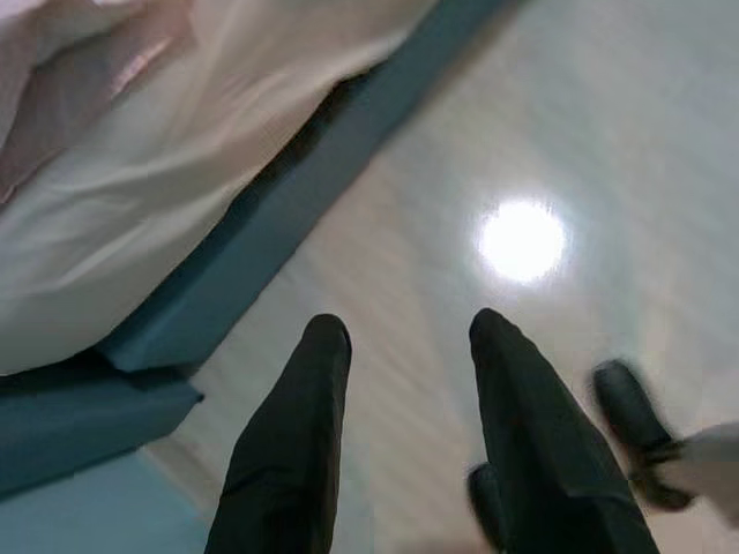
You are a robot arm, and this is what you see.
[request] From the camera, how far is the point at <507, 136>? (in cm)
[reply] 70.9 cm
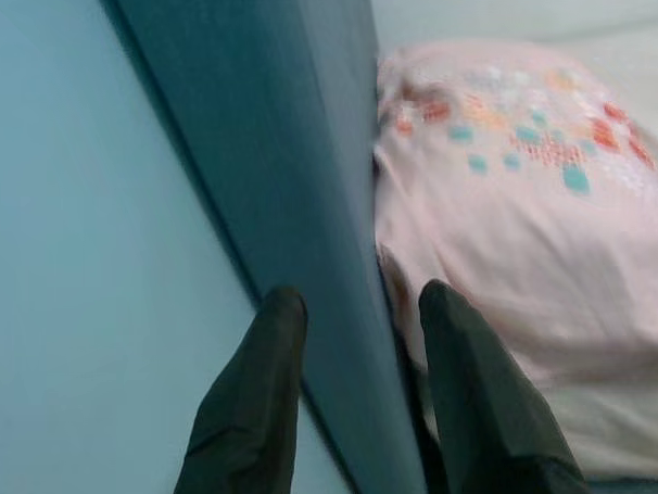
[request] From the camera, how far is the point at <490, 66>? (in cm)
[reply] 55.6 cm
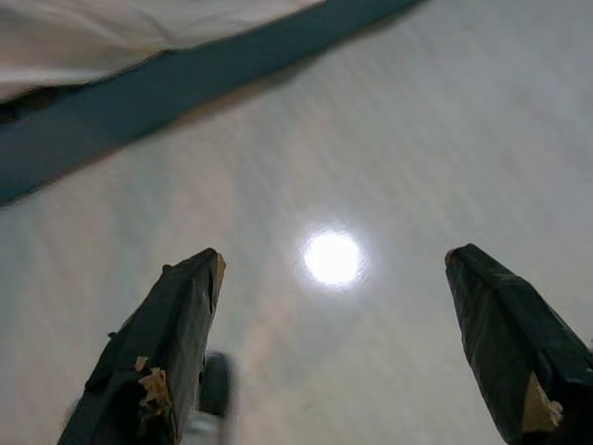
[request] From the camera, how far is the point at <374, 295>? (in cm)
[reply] 67.8 cm
